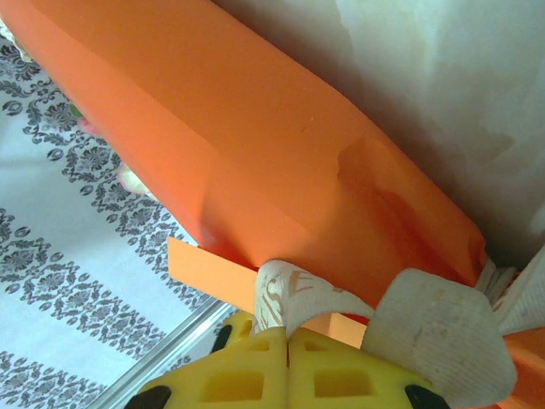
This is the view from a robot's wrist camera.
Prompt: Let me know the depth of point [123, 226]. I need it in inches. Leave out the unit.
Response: 19.4

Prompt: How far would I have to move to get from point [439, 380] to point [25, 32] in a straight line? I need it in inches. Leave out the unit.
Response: 7.4

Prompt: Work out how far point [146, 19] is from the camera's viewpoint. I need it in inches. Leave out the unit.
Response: 5.0

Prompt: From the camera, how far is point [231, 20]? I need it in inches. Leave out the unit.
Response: 5.2

